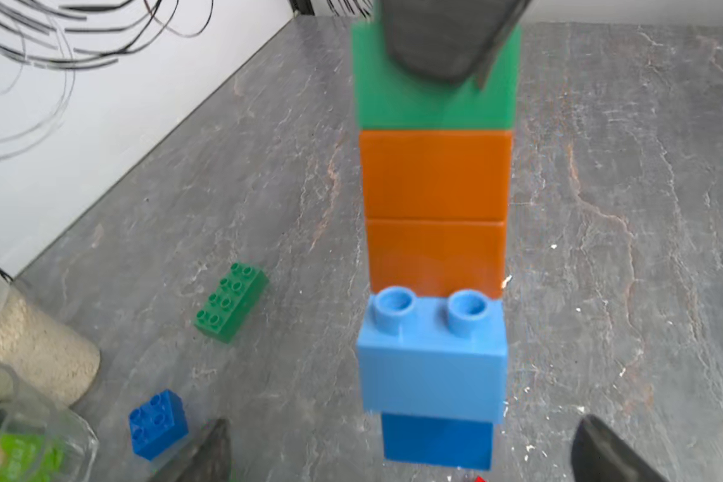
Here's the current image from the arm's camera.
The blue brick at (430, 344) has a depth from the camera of 8.8 centimeters.
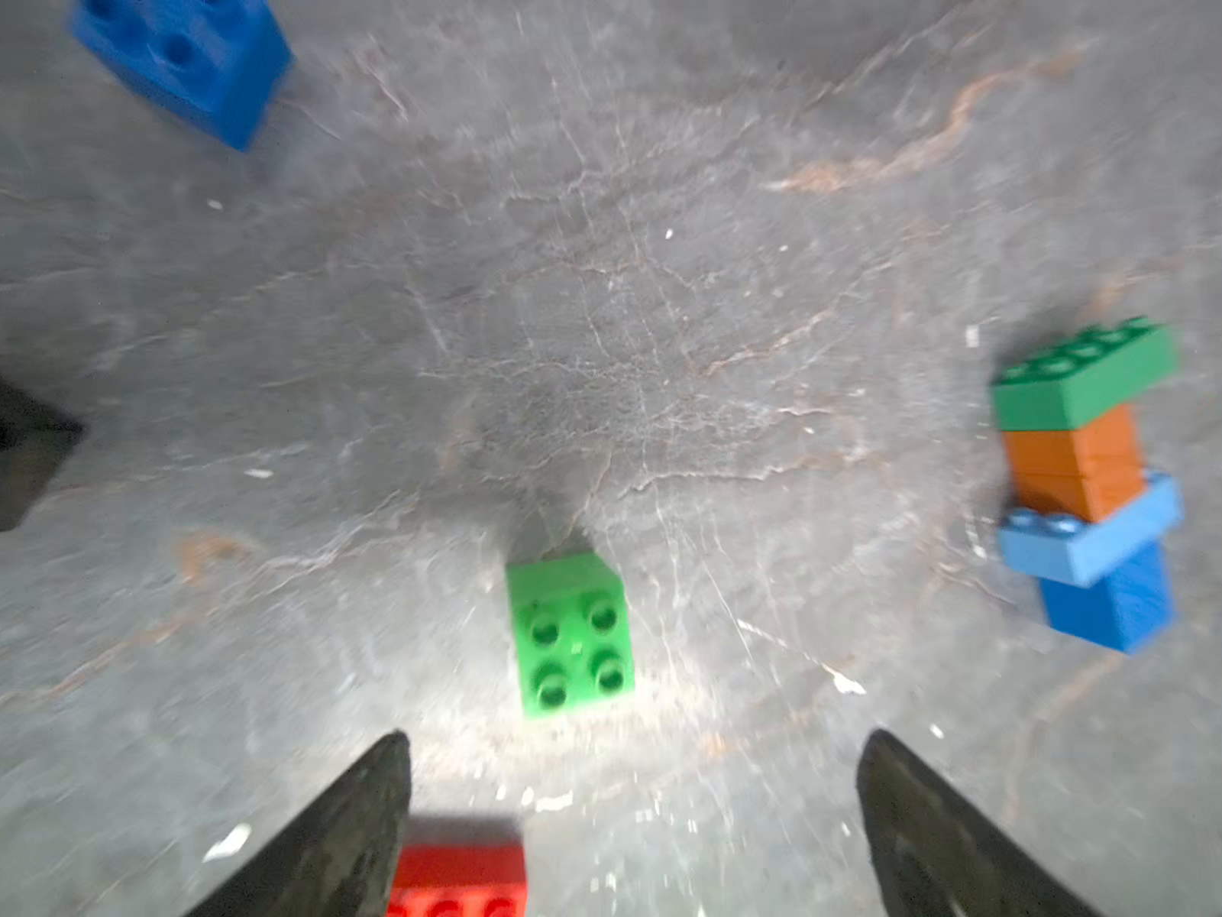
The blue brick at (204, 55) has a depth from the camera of 12.6 centimeters.
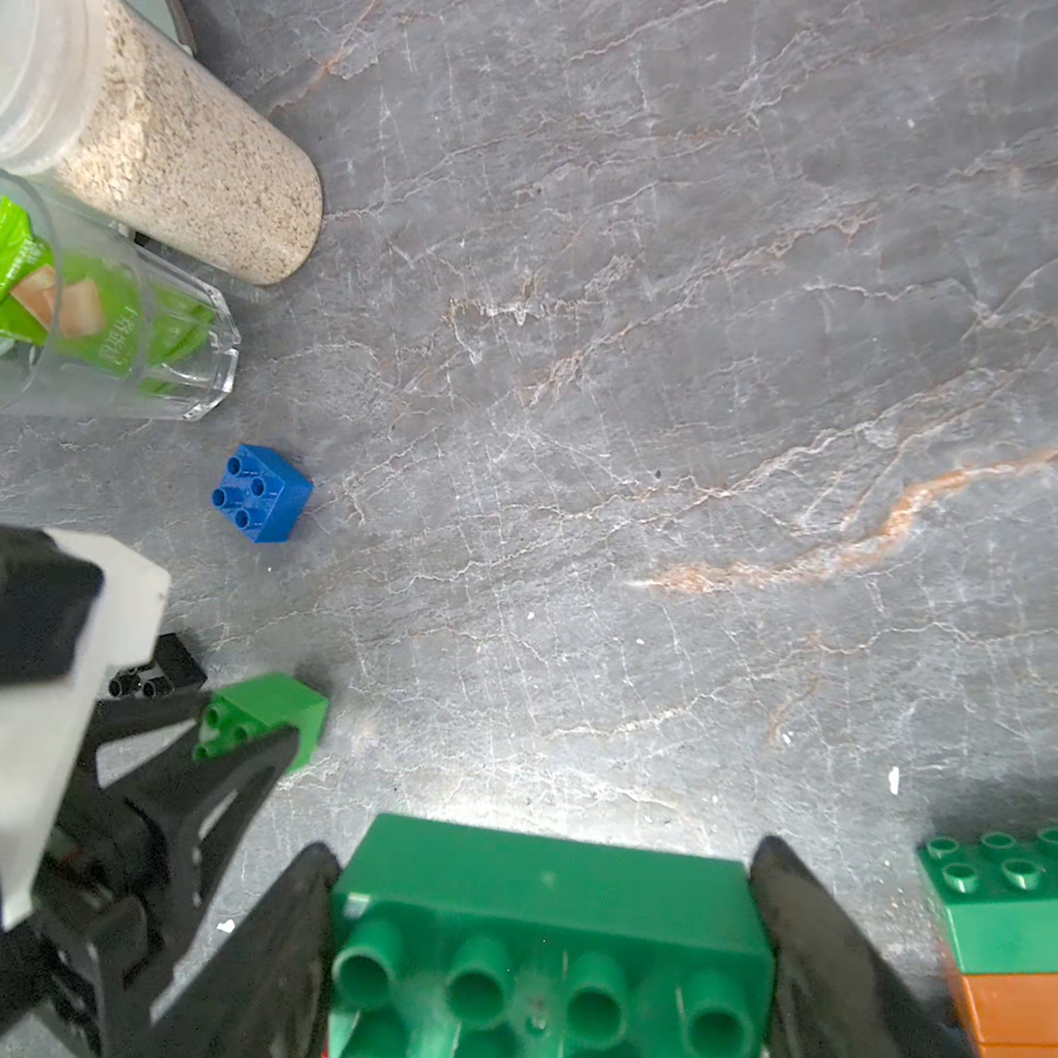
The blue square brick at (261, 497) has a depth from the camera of 26.6 centimeters.
